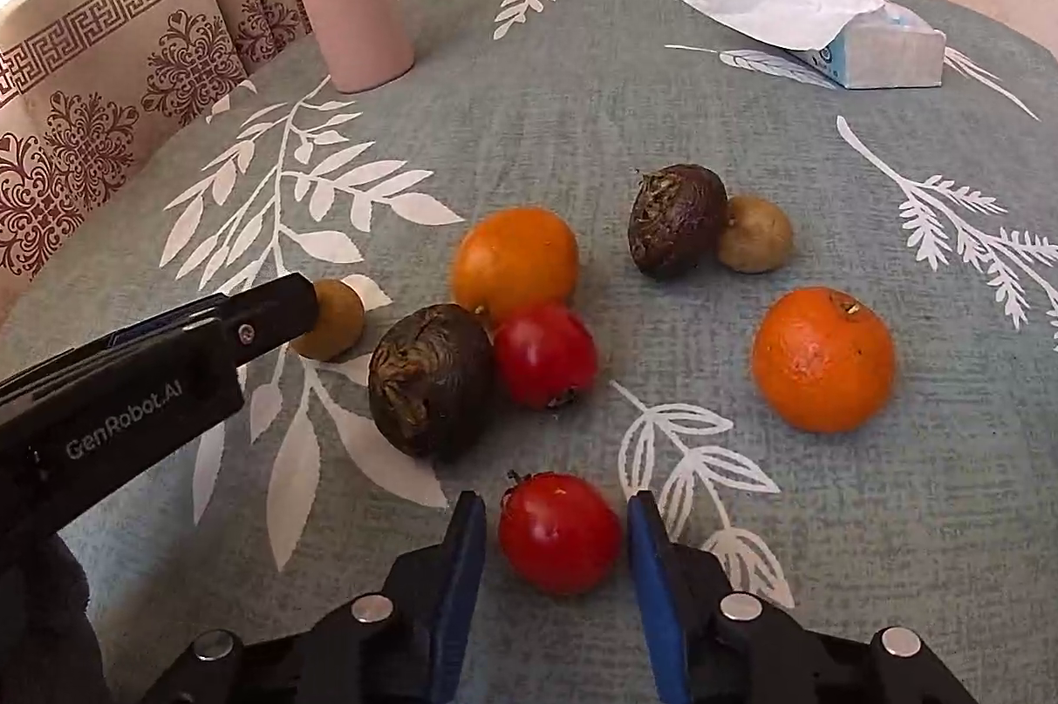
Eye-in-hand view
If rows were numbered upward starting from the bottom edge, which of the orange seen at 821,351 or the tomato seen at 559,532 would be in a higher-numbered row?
the orange
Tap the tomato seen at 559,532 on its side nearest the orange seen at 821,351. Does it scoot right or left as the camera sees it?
left
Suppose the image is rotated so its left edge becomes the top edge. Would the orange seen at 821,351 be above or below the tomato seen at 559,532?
below
